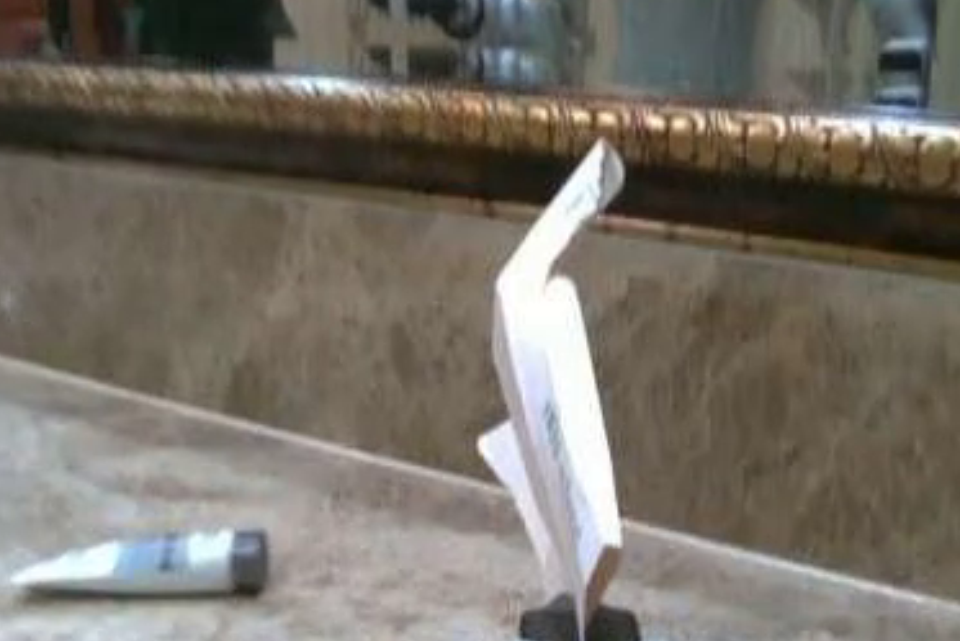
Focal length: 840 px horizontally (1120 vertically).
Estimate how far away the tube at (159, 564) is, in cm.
40.8
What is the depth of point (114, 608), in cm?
39.2
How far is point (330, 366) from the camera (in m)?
0.54
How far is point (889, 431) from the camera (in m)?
0.42
